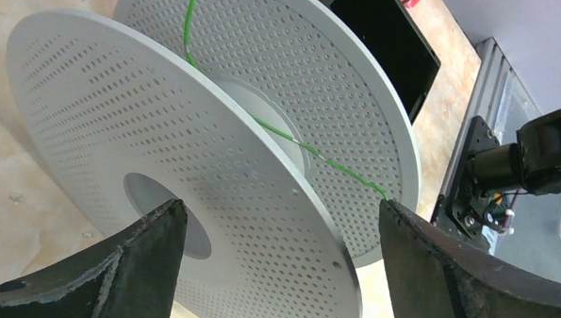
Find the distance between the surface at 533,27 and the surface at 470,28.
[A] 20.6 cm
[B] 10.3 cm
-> B
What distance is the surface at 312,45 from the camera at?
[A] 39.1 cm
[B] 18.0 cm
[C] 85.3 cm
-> B
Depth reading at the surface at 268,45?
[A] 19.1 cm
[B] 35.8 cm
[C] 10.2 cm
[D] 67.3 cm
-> A
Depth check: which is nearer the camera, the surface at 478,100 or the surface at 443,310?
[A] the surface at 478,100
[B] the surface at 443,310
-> B
